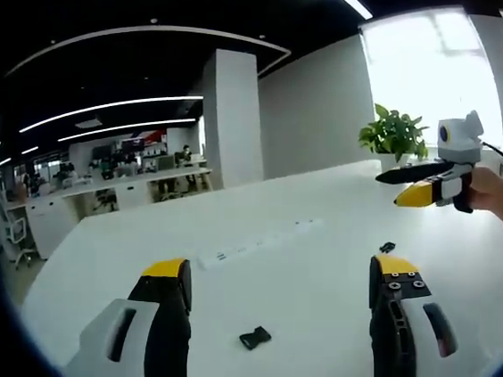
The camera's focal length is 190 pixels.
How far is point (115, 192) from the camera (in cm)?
138.6
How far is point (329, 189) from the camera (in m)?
0.69
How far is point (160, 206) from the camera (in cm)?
62.3
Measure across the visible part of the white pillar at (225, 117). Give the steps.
Actual size ≈ 84.5 cm
Opposite edges: (205, 119), (259, 116)
Size in pixels = √((259 − 205)² + (119 − 116)²) = 54 px
